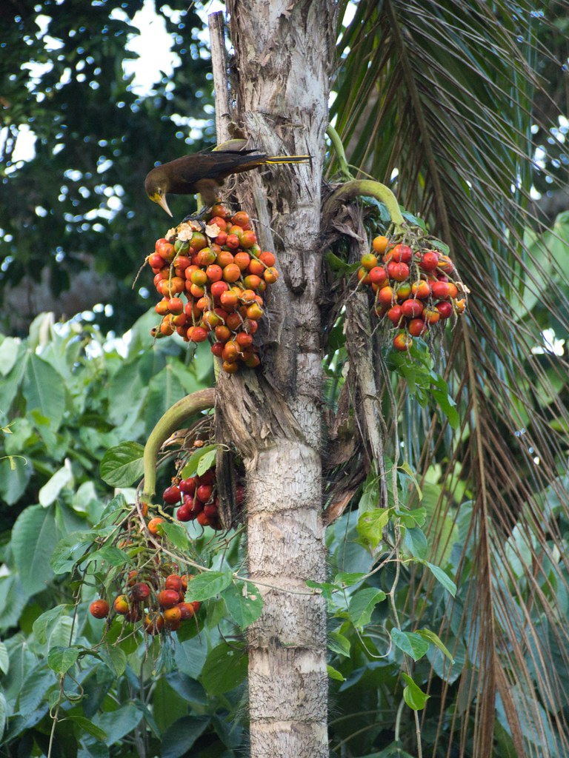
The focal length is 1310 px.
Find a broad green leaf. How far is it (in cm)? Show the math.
Pixel: (34, 546)
Edge pixels: (32, 594), (35, 505)
Size in pixels = √((35 − 32)² + (594 − 505)²) = 89 px
True size ≈ 27.8 cm
Distance from the camera = focal length × true size ÷ size in pixels = 1310 × 27.8 ÷ 89 = 409.2 cm
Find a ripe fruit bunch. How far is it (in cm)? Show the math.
Pixel: (214, 284)
Edge pixels: (213, 207), (227, 372)
Size in pixels = √((227 − 213)² + (372 − 207)²) = 166 px
True size ≈ 32.1 cm
Distance from the camera = focal length × true size ÷ size in pixels = 1310 × 32.1 ÷ 166 = 253.3 cm
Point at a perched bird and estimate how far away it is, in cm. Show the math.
Pixel: (207, 172)
Edge pixels: (144, 188), (310, 156)
Size in pixels = √((310 − 144)² + (188 − 156)²) = 169 px
True size ≈ 34.9 cm
Distance from the camera = focal length × true size ÷ size in pixels = 1310 × 34.9 ÷ 169 = 270.5 cm
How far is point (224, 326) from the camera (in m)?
2.517
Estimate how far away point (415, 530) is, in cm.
259.1
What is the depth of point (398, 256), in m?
2.571
